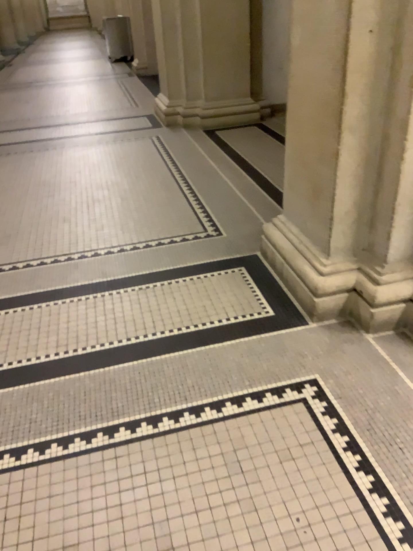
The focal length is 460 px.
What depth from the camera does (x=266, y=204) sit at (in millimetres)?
3357

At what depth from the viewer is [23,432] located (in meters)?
1.68

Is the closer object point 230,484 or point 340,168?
point 230,484

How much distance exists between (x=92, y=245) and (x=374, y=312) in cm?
178

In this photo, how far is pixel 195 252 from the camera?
2.80 meters

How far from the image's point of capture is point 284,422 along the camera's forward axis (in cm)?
165

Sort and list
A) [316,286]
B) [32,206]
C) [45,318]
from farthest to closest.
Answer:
[32,206], [45,318], [316,286]

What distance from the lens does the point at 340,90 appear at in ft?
5.85

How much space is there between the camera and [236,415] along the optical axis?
5.54ft

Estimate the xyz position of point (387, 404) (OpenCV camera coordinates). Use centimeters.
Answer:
(66, 49, 169)

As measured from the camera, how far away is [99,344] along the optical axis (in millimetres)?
2088

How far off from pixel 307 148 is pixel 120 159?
2773 millimetres

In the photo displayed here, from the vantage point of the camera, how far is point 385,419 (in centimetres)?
163

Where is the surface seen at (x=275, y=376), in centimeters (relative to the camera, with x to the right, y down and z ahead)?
(28, 43, 185)

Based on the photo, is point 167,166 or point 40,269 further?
point 167,166

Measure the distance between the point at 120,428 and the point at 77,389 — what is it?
0.29m

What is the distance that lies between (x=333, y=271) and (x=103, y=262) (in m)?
1.37

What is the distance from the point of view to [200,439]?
1.61 metres

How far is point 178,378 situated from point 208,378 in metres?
0.12

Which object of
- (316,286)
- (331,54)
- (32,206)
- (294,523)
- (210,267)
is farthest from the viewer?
(32,206)

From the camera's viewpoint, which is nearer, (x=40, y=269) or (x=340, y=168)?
(x=340, y=168)

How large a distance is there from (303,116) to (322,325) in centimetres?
95

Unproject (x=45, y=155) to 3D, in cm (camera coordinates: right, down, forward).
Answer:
(-166, -118, 477)
